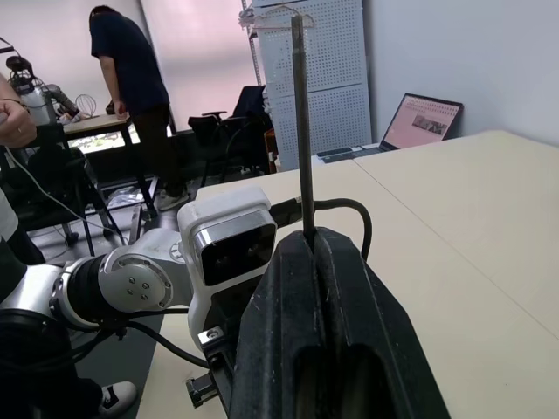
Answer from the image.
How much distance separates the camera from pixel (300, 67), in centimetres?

8.3cm

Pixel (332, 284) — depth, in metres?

0.069m

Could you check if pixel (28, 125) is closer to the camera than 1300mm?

yes

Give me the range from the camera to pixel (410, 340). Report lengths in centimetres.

6.1cm

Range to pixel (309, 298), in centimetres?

6.6cm

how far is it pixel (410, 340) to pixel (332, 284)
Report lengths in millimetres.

18mm

